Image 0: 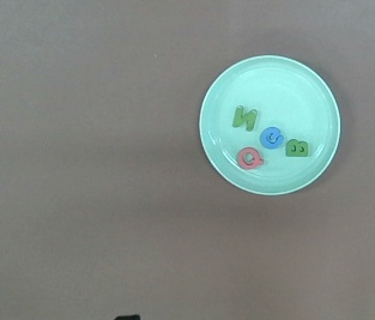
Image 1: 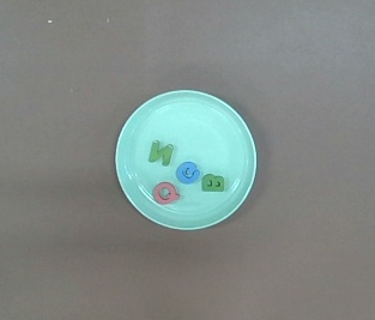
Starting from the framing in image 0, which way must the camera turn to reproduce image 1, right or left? right
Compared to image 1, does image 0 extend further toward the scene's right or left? left
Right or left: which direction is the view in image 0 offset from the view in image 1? left
